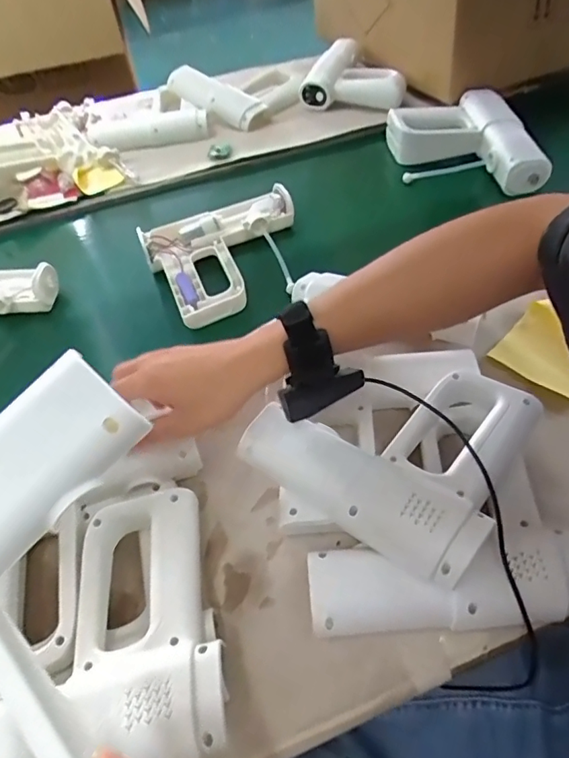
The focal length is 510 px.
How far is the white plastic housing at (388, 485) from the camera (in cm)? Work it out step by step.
Edges: (263, 408), (480, 546)
Real size ~ 22.4 cm
Size in pixels = sqrt((480 - 263)**2 + (546 - 408)**2) = 257 px
Distance = focal length * real size / size in pixels = 510 * 22.4 / 257 = 44.5 cm
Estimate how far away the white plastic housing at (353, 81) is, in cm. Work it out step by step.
Edges: (300, 84), (406, 84)
Real size ~ 18.8 cm
Size in pixels = 406 - 300 = 106 px
Distance = focal length * real size / size in pixels = 510 * 18.8 / 106 = 90.5 cm
